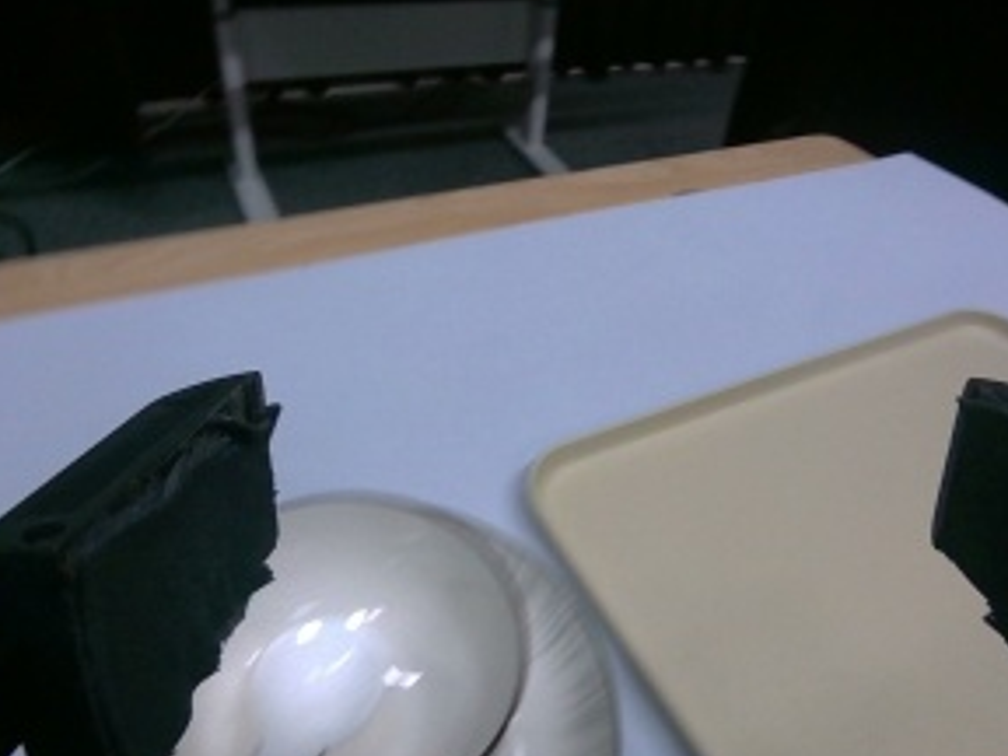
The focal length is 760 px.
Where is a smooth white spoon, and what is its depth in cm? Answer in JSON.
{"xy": [320, 670], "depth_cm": 26.8}
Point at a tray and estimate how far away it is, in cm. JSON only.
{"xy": [733, 516], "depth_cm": 37.2}
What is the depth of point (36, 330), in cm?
42.6
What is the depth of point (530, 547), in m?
0.348
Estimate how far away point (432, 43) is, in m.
1.834
